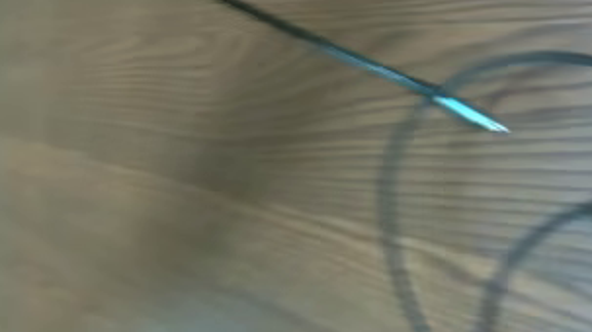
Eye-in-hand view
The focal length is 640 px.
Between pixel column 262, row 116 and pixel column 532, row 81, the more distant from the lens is pixel column 262, row 116.
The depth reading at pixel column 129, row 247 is 0.596 m.
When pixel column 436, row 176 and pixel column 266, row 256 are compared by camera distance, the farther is pixel column 266, row 256.
